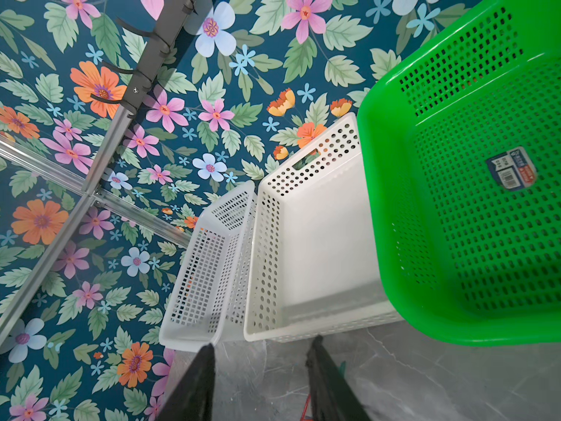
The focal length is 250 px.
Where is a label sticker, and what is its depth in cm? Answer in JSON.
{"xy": [512, 168], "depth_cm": 29.1}
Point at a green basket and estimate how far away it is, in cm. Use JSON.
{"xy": [488, 254], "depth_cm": 27.6}
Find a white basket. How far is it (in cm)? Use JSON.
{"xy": [315, 288], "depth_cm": 43.5}
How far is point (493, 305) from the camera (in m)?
0.255
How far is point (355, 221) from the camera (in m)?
0.436
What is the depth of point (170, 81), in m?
0.475
